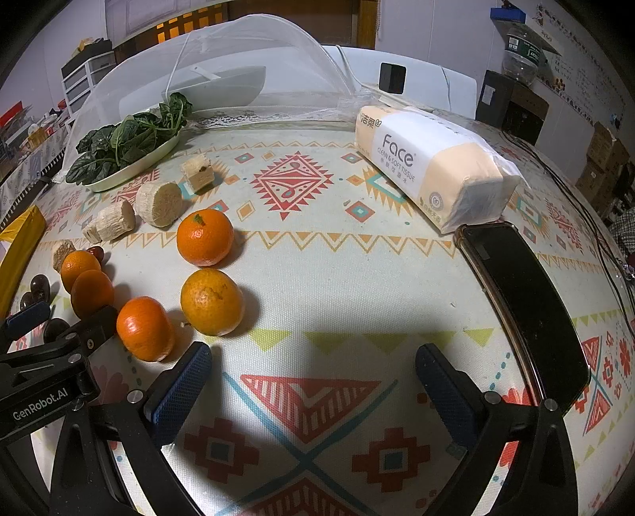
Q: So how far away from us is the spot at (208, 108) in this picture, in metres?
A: 0.264 m
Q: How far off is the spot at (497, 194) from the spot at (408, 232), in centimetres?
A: 8.2 cm
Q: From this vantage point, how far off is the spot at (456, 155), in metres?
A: 0.127 m
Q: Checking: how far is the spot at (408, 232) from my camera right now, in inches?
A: 6.4 in
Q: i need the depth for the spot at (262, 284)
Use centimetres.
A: 13.6 cm
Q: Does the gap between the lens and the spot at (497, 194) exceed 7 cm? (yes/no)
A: Yes
